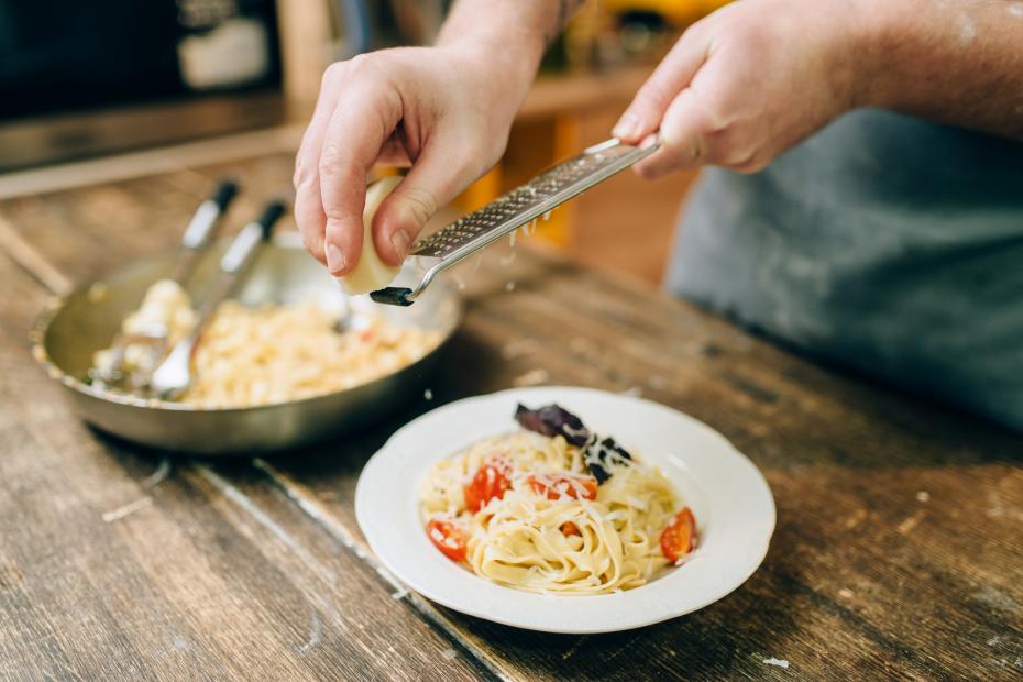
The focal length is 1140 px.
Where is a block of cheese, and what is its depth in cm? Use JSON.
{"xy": [369, 256], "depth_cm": 64.8}
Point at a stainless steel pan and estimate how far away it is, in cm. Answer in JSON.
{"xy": [227, 426], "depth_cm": 70.4}
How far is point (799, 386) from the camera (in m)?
0.858
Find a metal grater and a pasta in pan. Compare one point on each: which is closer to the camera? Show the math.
Metal grater: pixel (513, 212), depth ≈ 64.1 cm
Pasta in pan: pixel (268, 349), depth ≈ 84.9 cm
Depths: 64.1 < 84.9
Closer to the camera: metal grater
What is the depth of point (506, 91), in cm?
73.3
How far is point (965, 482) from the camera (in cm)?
74.3
